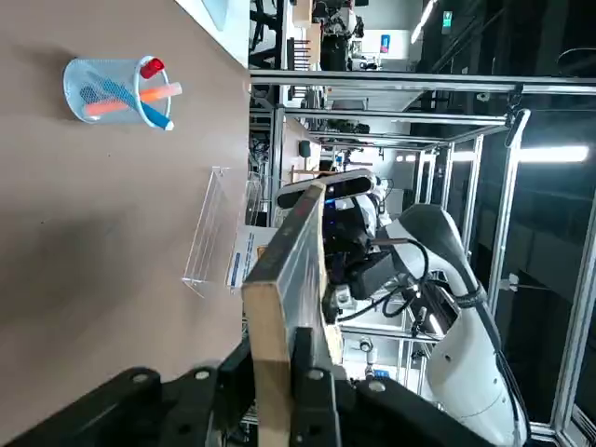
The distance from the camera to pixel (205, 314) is 98.6 centimetres.
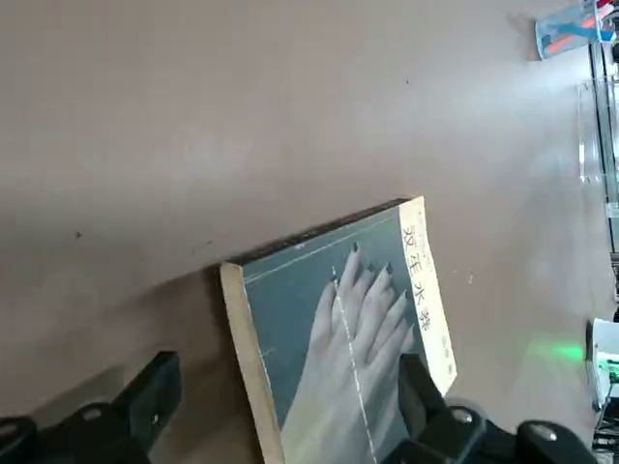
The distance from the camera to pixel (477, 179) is 45.6 centimetres.
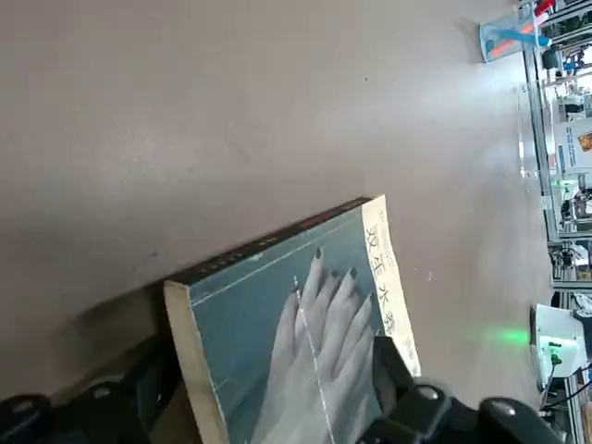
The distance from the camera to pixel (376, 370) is 13.4 centimetres.
